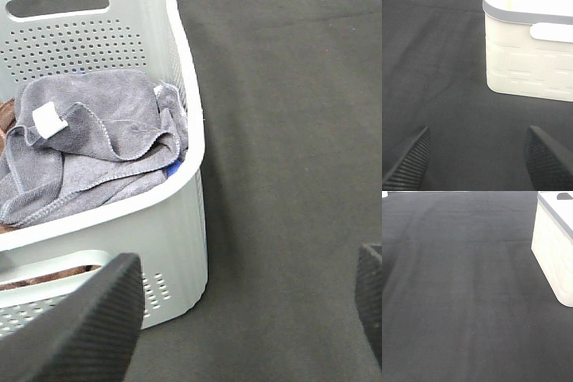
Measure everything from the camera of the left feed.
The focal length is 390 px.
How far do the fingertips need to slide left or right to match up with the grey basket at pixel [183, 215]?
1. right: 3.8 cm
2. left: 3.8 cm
2. left: 3.8 cm
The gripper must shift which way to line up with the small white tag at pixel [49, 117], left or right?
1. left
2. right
1. left
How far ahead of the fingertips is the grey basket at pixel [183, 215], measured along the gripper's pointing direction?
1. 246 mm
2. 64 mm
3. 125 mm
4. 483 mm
3. 125 mm
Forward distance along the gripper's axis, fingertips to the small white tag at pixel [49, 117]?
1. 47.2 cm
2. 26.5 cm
2. 26.5 cm
